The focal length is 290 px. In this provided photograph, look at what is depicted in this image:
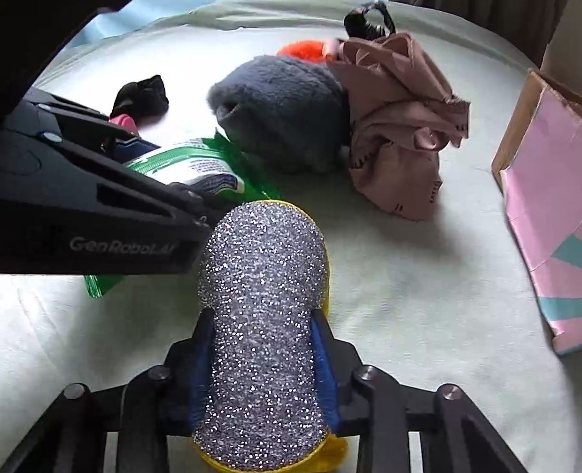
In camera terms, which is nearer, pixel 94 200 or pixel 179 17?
pixel 94 200

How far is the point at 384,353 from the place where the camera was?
0.127 meters

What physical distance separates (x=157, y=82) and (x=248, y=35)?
224mm

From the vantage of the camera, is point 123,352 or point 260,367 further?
point 123,352

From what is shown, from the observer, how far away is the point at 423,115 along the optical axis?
0.127 m

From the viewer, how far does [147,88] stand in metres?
0.230

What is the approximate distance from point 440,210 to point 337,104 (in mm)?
99

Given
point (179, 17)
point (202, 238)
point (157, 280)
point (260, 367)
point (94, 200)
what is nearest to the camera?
point (94, 200)

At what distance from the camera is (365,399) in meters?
0.070

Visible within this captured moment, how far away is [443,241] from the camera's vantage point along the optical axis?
0.164 metres

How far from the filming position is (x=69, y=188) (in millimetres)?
58

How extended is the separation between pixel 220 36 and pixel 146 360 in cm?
47.3

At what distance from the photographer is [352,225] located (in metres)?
0.169

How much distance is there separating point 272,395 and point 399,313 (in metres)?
0.085

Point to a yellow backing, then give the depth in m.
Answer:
[333,455], 0.085 m

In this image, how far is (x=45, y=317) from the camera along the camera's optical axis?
12.4 cm

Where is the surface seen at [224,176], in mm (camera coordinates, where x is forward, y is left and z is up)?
(126, 30, 27)

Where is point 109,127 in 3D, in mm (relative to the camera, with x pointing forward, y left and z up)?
(114, 87, 55)
